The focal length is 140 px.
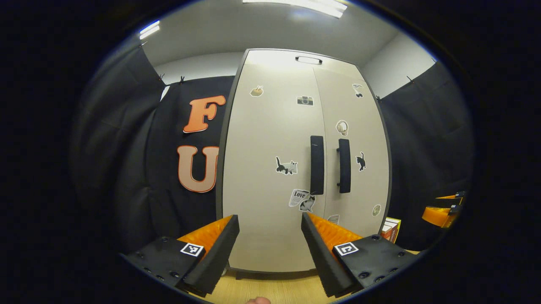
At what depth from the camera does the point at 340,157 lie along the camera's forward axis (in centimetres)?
27.0

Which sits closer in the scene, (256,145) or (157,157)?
(256,145)

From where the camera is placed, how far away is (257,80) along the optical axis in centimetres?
37.2

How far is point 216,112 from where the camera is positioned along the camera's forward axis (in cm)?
81.7

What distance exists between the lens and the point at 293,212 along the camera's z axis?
28.4cm

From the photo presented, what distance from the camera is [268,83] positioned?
36.7 centimetres

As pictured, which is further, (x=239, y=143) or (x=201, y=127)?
(x=201, y=127)

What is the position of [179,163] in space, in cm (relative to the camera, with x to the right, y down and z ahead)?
(-57.7, 6.8, 73.3)

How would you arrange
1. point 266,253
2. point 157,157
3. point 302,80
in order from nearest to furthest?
1. point 266,253
2. point 302,80
3. point 157,157

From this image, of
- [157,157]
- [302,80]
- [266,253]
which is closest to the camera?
[266,253]

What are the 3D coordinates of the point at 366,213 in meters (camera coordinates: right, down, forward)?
(0.275, 0.189, 0.272)

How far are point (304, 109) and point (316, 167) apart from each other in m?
0.187

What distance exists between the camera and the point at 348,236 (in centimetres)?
7.8

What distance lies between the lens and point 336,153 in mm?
312

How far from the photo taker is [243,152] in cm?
31.7

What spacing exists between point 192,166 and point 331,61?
991 mm

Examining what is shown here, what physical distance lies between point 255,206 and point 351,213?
253 mm

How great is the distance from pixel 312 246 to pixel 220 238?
7.9 cm

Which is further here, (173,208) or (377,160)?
(173,208)

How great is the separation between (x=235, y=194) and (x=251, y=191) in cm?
3.9

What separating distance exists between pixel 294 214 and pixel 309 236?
0.640ft

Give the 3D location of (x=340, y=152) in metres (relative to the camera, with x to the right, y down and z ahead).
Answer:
(0.159, -0.004, 0.273)

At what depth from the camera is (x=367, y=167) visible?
0.995 feet
